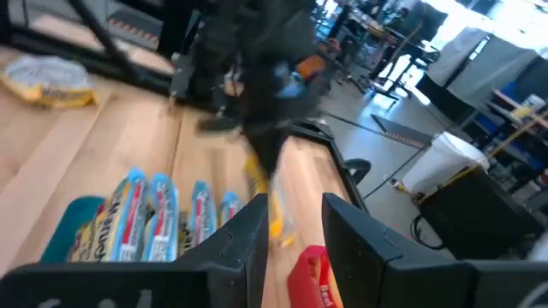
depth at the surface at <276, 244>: 0.44 meters
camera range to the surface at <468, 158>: 2.15 meters
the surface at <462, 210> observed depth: 2.01 meters
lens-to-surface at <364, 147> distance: 2.86 meters
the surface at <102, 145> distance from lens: 0.43 meters
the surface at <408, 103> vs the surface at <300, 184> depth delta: 4.45 meters
